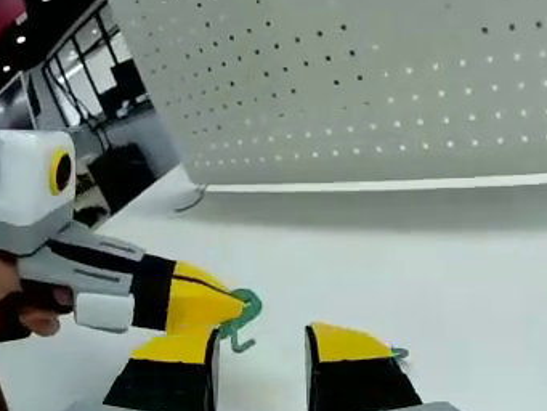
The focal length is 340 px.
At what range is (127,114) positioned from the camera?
2.416 meters

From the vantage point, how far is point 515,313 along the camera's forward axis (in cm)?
17.7

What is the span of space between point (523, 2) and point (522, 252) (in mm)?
199

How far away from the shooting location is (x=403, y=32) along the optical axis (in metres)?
0.252

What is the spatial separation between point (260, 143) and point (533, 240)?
0.322m

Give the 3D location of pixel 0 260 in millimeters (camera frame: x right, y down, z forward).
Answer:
(-148, 35, 140)

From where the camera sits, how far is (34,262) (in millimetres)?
145

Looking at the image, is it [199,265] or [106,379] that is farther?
[199,265]

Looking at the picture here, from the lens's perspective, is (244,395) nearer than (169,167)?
Yes

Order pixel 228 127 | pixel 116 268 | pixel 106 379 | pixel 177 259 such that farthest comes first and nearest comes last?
pixel 228 127 > pixel 177 259 > pixel 106 379 > pixel 116 268

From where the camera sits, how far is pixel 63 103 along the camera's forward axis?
5393 millimetres

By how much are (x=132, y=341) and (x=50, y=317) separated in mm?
135

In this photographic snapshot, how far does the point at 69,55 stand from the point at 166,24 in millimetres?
6255

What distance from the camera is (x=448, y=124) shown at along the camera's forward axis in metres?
0.282

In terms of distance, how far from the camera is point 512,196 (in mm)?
265

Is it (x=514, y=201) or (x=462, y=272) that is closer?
(x=462, y=272)

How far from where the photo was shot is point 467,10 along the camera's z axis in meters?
0.210

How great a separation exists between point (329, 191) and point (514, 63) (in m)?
0.252

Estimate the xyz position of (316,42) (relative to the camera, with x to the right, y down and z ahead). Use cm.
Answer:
(4.3, -15.6, 29.9)

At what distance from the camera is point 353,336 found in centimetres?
10.2

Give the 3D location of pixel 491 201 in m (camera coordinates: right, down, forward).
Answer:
(0.206, 0.002, 0.273)

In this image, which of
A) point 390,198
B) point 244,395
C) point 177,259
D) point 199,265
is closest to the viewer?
point 244,395

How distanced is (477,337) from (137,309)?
20.6 cm
